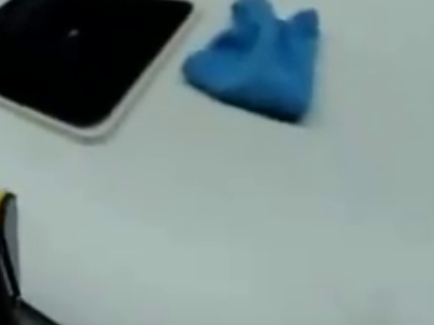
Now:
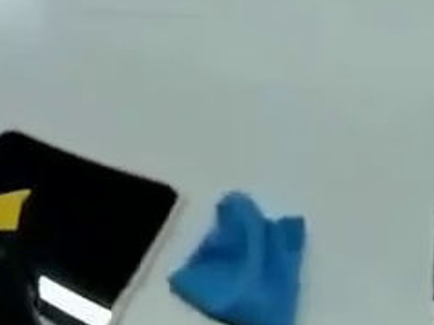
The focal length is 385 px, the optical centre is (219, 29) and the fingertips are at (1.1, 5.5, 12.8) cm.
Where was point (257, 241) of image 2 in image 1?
[270, 31]
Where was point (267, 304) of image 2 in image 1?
[278, 81]
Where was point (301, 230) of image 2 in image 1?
[315, 24]
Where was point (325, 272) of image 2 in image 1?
[339, 66]
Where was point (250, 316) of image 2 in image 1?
[261, 92]
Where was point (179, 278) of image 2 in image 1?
[188, 63]
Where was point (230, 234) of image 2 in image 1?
[243, 27]
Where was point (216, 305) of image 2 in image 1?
[225, 84]
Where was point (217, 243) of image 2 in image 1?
[229, 33]
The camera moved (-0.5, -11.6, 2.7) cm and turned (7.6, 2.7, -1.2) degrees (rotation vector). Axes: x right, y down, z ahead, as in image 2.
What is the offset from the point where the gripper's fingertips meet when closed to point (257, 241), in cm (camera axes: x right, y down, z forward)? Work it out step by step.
Match in image 1: (270, 31)
Lens distortion: too large to triangulate
Depth by eye ≈ 24.7 cm
Right of the camera ≈ 2.7 cm
Down from the camera ≈ 15.3 cm
From the fingertips = (right, down, depth) − fingertips = (2.7, 15.3, 24.7) − (1.1, 5.5, 12.8) = (1.6, 9.8, 11.9) cm
Between the fingers? no
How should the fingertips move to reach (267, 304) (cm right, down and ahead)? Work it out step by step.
Match in image 1: (278, 81)
Lens distortion: too large to triangulate
Depth by eye ≈ 20.3 cm
Right of the camera ≈ 3.1 cm
Down from the camera ≈ 17.9 cm
From the fingertips = (right, down, depth) − fingertips = (3.1, 17.9, 20.3) − (1.1, 5.5, 12.8) = (2.0, 12.4, 7.5) cm
Between the fingers? no
